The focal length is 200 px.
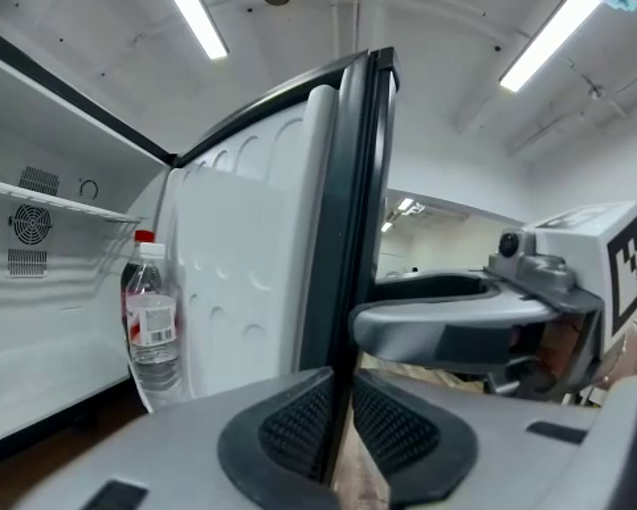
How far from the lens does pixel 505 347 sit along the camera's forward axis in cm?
6.2

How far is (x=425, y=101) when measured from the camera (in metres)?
2.227

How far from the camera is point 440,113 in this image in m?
2.287

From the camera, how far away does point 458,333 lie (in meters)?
0.070

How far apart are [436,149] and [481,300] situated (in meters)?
3.152

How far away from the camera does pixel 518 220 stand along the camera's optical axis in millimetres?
2261

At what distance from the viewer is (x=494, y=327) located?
6.4 cm

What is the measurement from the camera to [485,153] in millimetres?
2260

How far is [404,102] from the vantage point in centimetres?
234.2

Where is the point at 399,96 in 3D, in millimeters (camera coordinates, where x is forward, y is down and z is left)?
(2295, -2273, -1062)

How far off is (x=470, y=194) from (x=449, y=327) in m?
3.220

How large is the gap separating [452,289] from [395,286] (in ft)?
0.145

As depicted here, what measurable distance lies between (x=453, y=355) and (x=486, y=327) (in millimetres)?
19

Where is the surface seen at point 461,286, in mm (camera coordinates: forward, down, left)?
(124, 22, -105)

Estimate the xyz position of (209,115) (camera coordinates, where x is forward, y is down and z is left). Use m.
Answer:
(2.799, -2.274, 1.810)

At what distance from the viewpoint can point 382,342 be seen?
0.259ft

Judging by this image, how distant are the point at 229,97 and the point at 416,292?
395.5 centimetres

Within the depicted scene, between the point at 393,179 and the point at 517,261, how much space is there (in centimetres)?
269.2
